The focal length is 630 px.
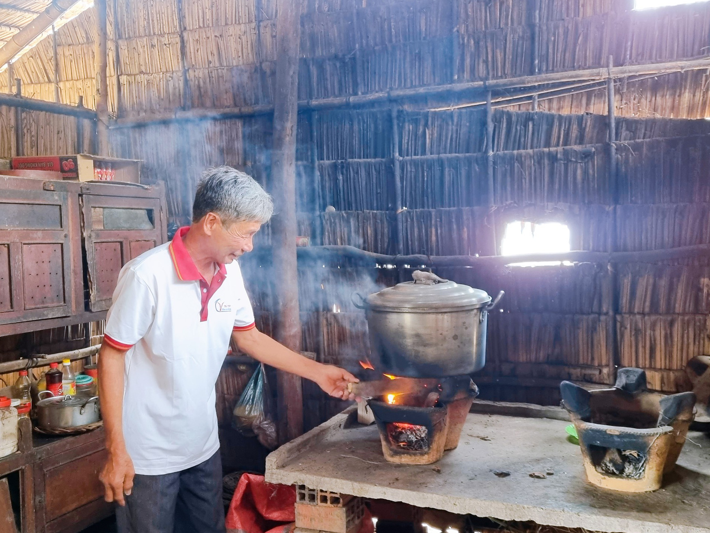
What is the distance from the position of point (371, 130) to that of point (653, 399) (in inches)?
126

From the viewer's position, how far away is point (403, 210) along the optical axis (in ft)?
17.9

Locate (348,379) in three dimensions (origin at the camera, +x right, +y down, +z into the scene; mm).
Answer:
(-36, 644, 3591)

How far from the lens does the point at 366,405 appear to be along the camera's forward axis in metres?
4.25

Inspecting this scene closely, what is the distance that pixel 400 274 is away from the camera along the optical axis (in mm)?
5465

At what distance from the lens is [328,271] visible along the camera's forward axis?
5.78 m

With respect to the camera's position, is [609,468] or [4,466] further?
[4,466]

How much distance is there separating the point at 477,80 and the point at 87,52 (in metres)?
4.00

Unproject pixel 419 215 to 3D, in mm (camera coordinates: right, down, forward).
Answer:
(549, -437, 5408)

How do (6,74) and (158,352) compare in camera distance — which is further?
(6,74)

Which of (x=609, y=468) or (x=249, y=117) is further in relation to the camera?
(x=249, y=117)

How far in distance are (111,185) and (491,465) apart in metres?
3.46

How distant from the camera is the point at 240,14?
19.3 feet

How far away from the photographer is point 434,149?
5.39 meters

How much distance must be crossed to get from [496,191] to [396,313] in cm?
204

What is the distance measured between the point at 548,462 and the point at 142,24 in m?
5.45

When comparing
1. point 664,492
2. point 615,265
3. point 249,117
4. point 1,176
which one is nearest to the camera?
point 664,492

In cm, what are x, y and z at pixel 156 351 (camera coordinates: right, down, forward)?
(-96, 41, 304)

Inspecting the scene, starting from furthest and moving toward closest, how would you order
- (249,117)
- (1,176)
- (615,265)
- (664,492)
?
(249,117), (615,265), (1,176), (664,492)

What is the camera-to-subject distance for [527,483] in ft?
10.4

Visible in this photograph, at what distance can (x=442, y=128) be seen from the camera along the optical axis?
17.6 feet

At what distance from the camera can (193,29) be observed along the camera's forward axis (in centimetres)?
606

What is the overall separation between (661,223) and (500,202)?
1.20m
